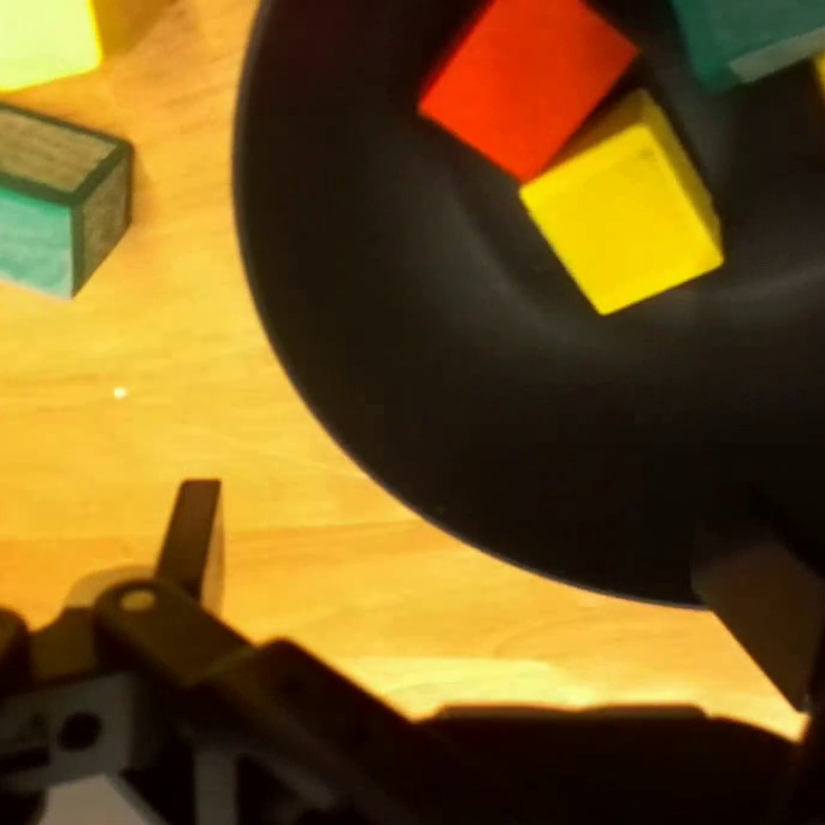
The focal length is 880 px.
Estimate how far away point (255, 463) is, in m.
0.294
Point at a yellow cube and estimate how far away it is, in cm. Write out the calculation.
Pixel: (625, 204)
Opposite edges: (579, 134), (667, 289)
Span in pixels = √((667 − 579)² + (289 − 134)²) = 178 px
Physical span ≈ 3.7 cm
Distance from the camera = focal length × physical span ÷ span in pixels = 880 × 3.7 ÷ 178 = 18.3 cm
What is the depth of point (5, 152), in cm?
21.0
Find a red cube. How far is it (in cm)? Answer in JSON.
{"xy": [531, 86], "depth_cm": 16.9}
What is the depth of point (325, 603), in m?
0.337
